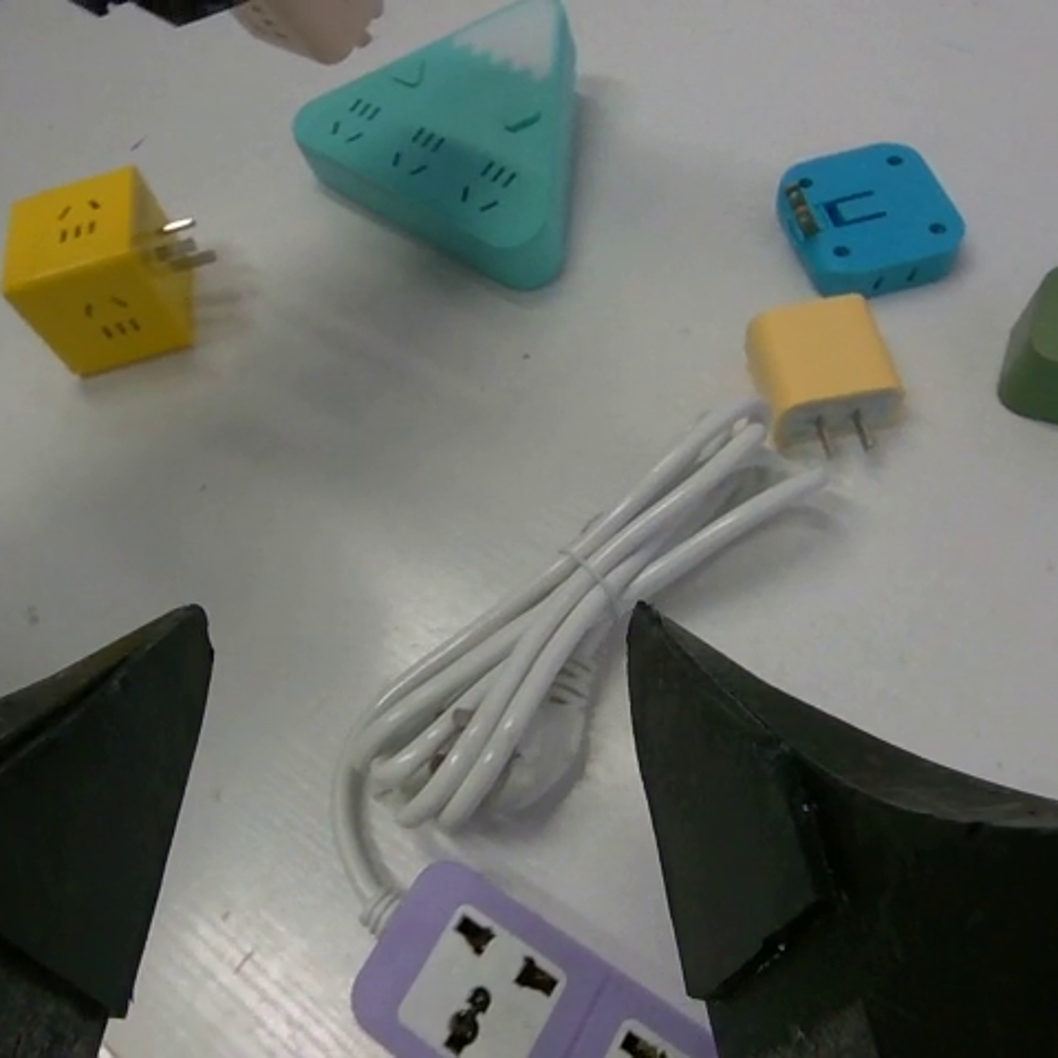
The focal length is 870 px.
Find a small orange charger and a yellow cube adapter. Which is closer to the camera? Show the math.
Small orange charger: pixel (818, 371), depth ~ 29.2 cm
Yellow cube adapter: pixel (102, 270), depth ~ 35.0 cm
Comparison: 29.2 < 35.0
Answer: small orange charger
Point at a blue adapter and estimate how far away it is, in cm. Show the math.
Location: (869, 217)
Endpoints: (790, 241), (952, 200)
Size in the image = sqrt((952 - 790)**2 + (241 - 200)**2) = 167 px
Actual size ~ 6.0 cm
Distance = focal length * actual size / size in the image = 870 * 6.0 / 167 = 31.3 cm
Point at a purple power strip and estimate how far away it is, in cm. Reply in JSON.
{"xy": [505, 997], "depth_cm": 22.2}
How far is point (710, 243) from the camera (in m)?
0.362
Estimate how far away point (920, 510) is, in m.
0.290
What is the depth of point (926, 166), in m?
0.338
